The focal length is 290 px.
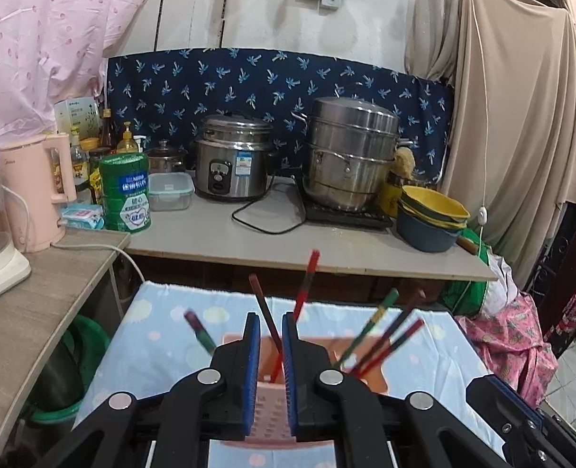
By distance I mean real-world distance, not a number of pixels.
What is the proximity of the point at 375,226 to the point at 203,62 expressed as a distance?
854 millimetres

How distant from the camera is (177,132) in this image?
3.511 ft

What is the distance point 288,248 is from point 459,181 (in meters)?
0.845

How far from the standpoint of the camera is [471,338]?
0.821 meters

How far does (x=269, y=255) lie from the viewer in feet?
2.180

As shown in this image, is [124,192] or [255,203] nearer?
[124,192]

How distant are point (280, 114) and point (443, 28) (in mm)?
817

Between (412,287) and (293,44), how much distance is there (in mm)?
1025

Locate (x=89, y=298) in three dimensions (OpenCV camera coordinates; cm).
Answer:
(-51.2, 16.5, 61.7)

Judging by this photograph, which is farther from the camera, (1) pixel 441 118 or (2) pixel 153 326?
(1) pixel 441 118

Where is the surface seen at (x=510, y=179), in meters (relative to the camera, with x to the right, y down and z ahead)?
(1.008, -0.253, 1.021)

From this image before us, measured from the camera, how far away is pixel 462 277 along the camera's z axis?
2.362 feet

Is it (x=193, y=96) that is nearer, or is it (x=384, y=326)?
(x=384, y=326)

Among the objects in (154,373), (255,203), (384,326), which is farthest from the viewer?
(255,203)

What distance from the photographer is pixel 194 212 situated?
31.52 inches

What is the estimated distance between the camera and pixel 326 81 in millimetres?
994

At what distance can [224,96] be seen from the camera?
3.278ft

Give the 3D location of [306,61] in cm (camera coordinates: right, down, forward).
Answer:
(7.5, -64.4, 95.5)

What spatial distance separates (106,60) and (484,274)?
5.133ft

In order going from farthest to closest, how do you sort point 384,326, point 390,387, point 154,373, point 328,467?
point 384,326 > point 390,387 > point 154,373 > point 328,467

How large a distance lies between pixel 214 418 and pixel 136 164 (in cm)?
65.5

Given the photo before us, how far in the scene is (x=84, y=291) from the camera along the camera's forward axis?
404 mm

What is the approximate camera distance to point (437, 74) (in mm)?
993
